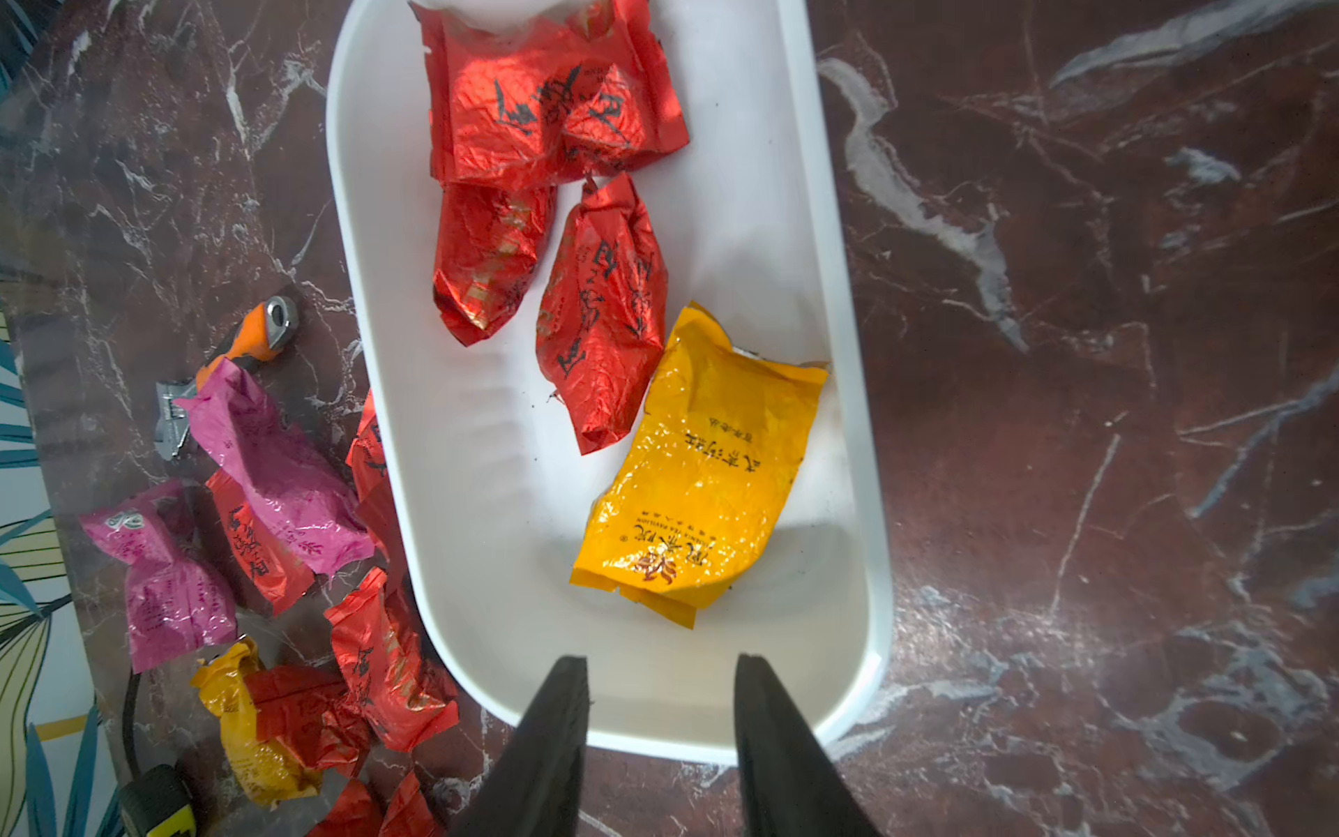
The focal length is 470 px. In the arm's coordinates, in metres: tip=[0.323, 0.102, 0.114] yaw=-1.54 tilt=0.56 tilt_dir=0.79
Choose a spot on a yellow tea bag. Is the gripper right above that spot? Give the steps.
Yellow tea bag: at (681, 524)
Spot straight below the gripper: (749, 548)
Gap right in the image ≈ -0.023 m
Gap up in the image ≈ 0.009 m
Image right, in the arm's axes = (cos(yaw), sin(yaw)) = (cos(-1.54), sin(-1.54)) = (0.031, -1.000)
Image up, in the arm's axes = (-sin(yaw), cos(yaw)) = (1.000, 0.031)
Move = gap right × image right + gap up × image up = -0.023 × (0.031, -1.000) + 0.009 × (1.000, 0.031) = (0.008, 0.023) m
New position = tip + move = (0.323, 0.102) + (0.008, 0.023) = (0.331, 0.125) m
Distance to move = √(0.008² + 0.023²) = 0.024 m
Lined up (within 0.02 m)? 0.024 ≥ 0.02, so no
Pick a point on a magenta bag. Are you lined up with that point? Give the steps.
Magenta bag: at (178, 600)
Spot straight below the gripper: (749, 548)
Gap right in the image ≈ -0.401 m
Gap up in the image ≈ -0.091 m
Image right, in the arm's axes = (cos(yaw), sin(yaw)) = (cos(-1.54), sin(-1.54)) = (0.031, -1.000)
Image up, in the arm's axes = (-sin(yaw), cos(yaw)) = (1.000, 0.031)
Move = gap right × image right + gap up × image up = -0.401 × (0.031, -1.000) + (-0.091) × (1.000, 0.031) = (-0.103, 0.398) m
New position = tip + move = (0.323, 0.102) + (-0.103, 0.398) = (0.220, 0.500) m
Distance to move = √((-0.103)² + 0.398²) = 0.411 m
Lined up (within 0.02 m)? 0.411 ≥ 0.02, so no
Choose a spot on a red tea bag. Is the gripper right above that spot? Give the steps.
Red tea bag: at (602, 309)
Spot straight below the gripper: (749, 548)
Gap right in the image ≈ -0.049 m
Gap up in the image ≈ 0.080 m
Image right, in the arm's axes = (cos(yaw), sin(yaw)) = (cos(-1.54), sin(-1.54)) = (0.031, -1.000)
Image up, in the arm's axes = (-sin(yaw), cos(yaw)) = (1.000, 0.031)
Move = gap right × image right + gap up × image up = -0.049 × (0.031, -1.000) + 0.080 × (1.000, 0.031) = (0.078, 0.051) m
New position = tip + move = (0.323, 0.102) + (0.078, 0.051) = (0.401, 0.153) m
Distance to move = √(0.078² + 0.051²) = 0.093 m
Lined up (within 0.02 m)? 0.093 ≥ 0.02, so no
